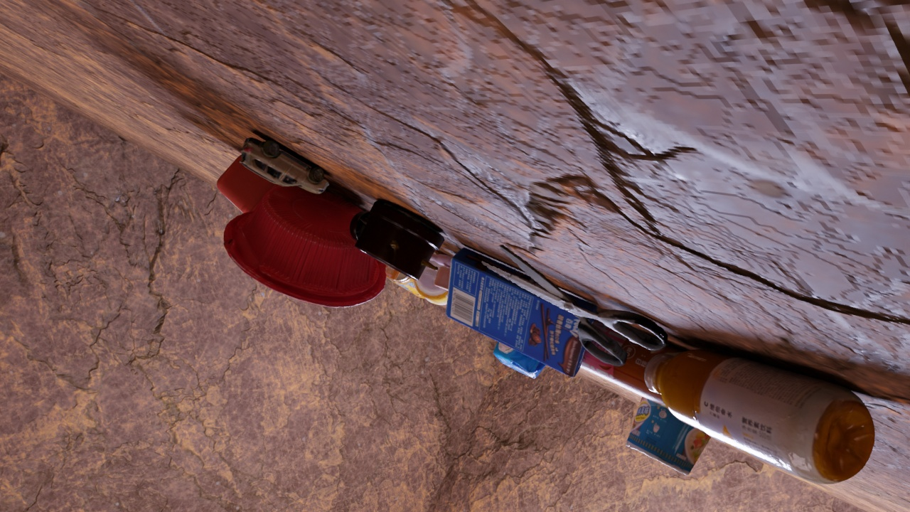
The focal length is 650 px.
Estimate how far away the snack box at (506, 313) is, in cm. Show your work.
Endpoints: (448, 284), (584, 351)
Real size ≈ 15.8 cm
Size in pixels = √((584 - 448)² + (351 - 284)²) = 152 px
Depth = focal length × real size / size in pixels = 650 × 15.8 / 152 = 67.6 cm
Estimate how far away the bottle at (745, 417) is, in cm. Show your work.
Endpoints: (645, 368), (871, 453)
Real size ≈ 18.7 cm
Size in pixels = √((871 - 645)² + (453 - 368)²) = 241 px
Depth = focal length × real size / size in pixels = 650 × 18.7 / 241 = 50.4 cm
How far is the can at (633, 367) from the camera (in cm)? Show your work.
Endpoints: (592, 322), (681, 351)
Real size ≈ 9.5 cm
Size in pixels = √((681 - 592)² + (351 - 322)²) = 94 px
Depth = focal length × real size / size in pixels = 650 × 9.5 / 94 = 65.7 cm
